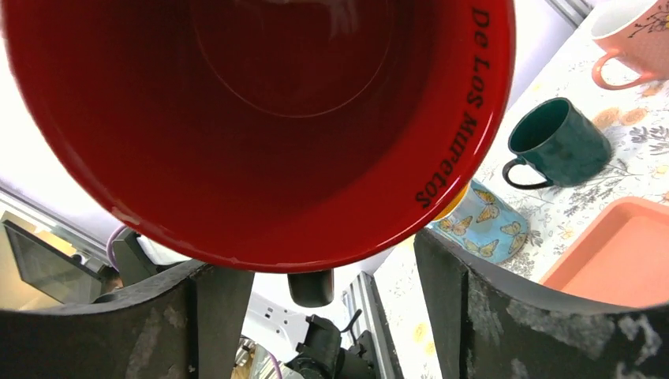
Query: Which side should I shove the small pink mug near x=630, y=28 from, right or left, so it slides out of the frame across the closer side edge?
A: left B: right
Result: A
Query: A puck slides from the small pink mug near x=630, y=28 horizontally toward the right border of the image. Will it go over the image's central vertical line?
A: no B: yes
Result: A
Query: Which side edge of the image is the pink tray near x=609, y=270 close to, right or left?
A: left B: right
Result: B
